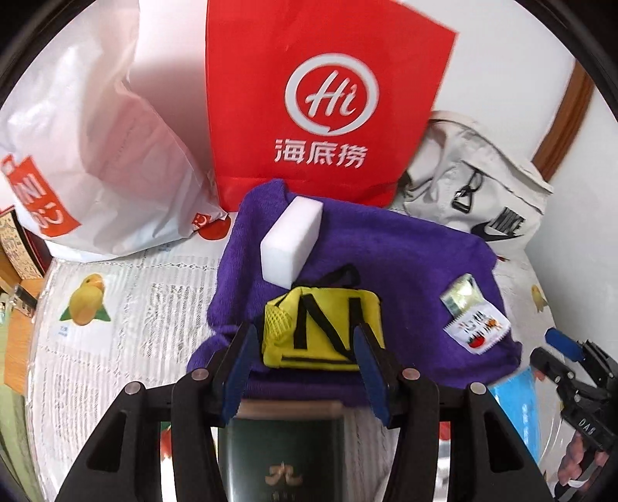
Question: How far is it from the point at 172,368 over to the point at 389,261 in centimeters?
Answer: 26.0 centimetres

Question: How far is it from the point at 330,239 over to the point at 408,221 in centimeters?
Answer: 10.6 centimetres

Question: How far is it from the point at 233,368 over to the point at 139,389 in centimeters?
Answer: 3.8 centimetres

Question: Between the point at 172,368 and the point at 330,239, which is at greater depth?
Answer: the point at 330,239

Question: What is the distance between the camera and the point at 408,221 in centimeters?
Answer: 27.8 centimetres

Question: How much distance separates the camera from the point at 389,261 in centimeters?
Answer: 27.4 centimetres

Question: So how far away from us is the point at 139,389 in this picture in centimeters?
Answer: 6.1 centimetres

